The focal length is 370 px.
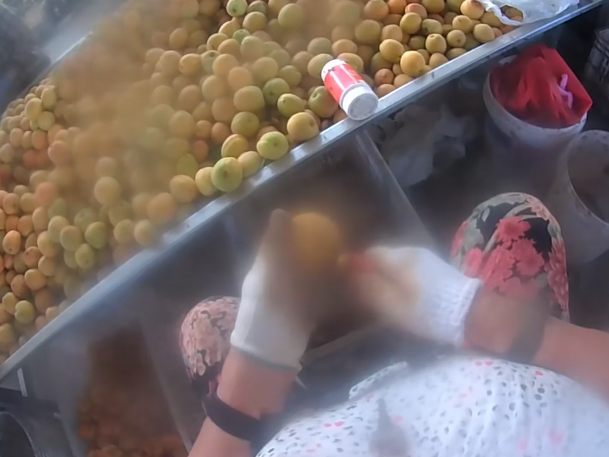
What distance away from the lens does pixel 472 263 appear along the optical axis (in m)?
0.409

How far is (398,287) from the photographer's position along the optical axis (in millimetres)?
281

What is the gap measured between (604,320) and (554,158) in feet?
1.396

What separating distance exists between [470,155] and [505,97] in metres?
0.204

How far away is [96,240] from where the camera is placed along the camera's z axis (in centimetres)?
56.3

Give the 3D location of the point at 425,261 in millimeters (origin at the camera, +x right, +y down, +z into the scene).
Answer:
(99, 28, 291)

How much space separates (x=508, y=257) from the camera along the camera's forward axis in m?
0.371

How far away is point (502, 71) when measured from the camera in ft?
2.490

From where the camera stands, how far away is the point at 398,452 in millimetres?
201

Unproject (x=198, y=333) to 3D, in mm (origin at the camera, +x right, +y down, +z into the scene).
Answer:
(-142, 138, 460)

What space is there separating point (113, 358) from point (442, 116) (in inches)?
42.55

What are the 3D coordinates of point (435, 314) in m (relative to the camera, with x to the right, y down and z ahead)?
(0.098, 0.066, 0.261)

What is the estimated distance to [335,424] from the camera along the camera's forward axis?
9.90 inches

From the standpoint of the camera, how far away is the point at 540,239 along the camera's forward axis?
0.357 metres

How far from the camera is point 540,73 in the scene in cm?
65.7
